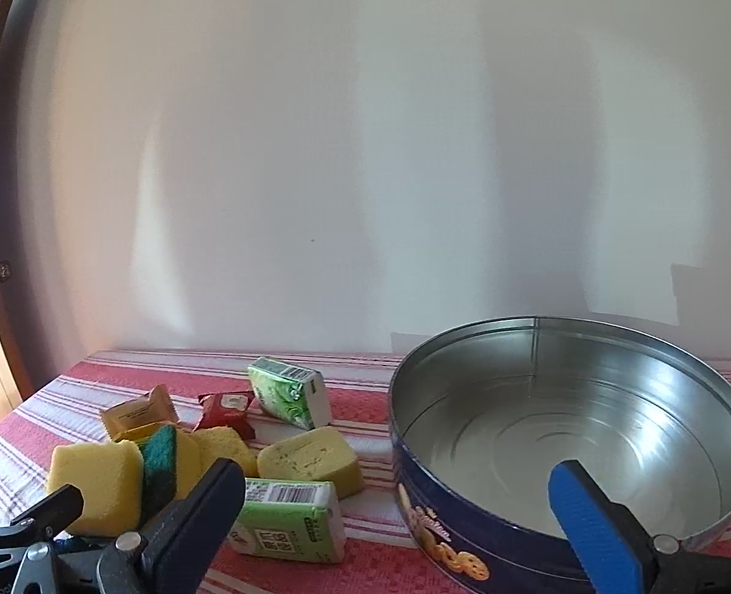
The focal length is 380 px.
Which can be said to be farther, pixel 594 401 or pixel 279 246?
pixel 279 246

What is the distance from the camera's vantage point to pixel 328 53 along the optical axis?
0.356 m

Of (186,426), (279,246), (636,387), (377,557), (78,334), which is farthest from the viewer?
(78,334)

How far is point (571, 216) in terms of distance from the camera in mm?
341

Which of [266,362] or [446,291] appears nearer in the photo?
[266,362]

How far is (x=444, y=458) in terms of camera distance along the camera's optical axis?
0.245 metres

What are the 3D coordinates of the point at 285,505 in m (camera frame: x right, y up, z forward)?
(-0.042, -0.101, 0.160)

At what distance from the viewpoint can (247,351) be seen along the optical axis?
487 mm

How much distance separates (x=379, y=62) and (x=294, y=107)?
10.7cm

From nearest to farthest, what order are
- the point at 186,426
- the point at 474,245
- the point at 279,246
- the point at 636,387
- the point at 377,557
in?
the point at 377,557, the point at 636,387, the point at 186,426, the point at 474,245, the point at 279,246

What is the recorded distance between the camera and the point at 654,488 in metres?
0.173

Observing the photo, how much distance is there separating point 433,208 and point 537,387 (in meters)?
0.209

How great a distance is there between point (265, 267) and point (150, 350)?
0.284 meters

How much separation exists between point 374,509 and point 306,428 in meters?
0.104

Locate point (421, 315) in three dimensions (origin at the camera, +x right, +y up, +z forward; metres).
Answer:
(0.062, -0.020, 0.417)

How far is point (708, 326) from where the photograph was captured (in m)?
0.313

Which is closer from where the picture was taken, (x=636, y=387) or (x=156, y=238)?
(x=636, y=387)

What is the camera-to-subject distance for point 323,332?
456 mm

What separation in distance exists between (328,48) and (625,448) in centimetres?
48.6

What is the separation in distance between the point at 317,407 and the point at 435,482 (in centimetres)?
16.3

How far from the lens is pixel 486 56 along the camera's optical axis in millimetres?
316

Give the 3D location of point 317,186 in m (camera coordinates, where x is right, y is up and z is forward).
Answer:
(-0.054, 0.125, 0.406)

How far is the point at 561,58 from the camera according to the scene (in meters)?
0.292
